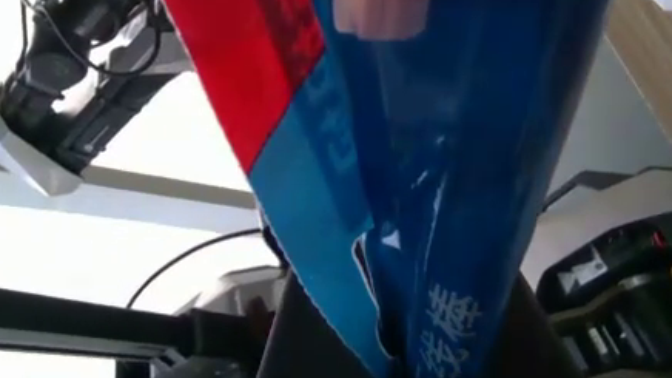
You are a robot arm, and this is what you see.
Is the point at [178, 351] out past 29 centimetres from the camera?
Yes.
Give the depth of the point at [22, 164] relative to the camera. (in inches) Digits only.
23.7
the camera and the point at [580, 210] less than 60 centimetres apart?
No.
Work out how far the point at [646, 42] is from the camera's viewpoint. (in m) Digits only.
0.392
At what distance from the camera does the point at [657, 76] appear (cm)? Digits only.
38.0
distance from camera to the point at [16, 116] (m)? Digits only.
0.577
